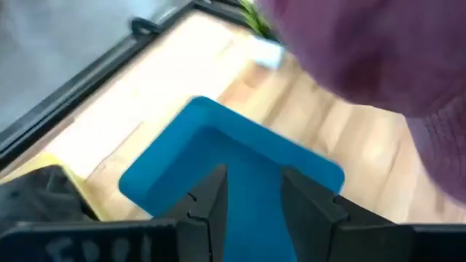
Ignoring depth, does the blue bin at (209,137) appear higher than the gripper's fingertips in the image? Yep.
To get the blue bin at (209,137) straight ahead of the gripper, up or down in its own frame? Down.
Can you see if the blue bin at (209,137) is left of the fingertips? Yep.
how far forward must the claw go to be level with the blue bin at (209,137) About 28.8 centimetres.
